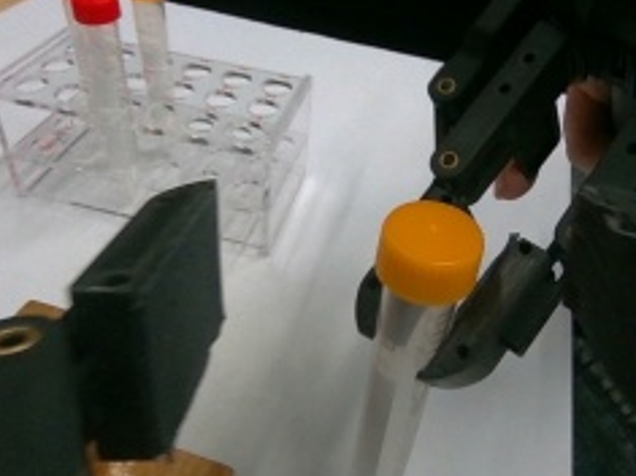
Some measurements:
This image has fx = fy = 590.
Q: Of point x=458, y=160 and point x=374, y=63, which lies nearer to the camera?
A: Point x=458, y=160
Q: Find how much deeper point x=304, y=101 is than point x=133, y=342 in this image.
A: 27.6 centimeters
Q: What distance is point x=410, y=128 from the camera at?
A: 43.4 centimeters
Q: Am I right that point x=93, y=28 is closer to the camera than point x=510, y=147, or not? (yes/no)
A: No
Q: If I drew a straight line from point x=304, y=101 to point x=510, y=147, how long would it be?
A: 20.5 centimeters
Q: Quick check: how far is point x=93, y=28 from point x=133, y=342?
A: 23.5 centimeters
